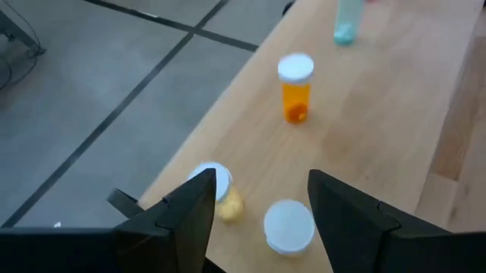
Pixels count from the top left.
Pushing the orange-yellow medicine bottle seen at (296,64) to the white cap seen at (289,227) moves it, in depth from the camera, closer
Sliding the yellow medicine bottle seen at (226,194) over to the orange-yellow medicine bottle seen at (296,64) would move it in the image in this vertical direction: up.
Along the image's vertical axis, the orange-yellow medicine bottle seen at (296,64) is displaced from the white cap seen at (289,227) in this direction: up.
